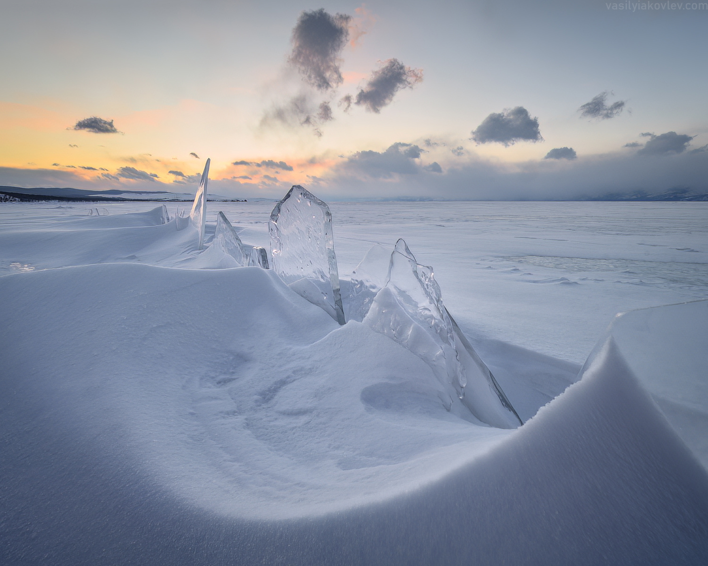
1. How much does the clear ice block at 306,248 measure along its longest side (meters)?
0.71 m
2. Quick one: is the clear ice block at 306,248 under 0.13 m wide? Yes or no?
No
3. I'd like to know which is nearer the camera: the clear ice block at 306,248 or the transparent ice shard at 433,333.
The transparent ice shard
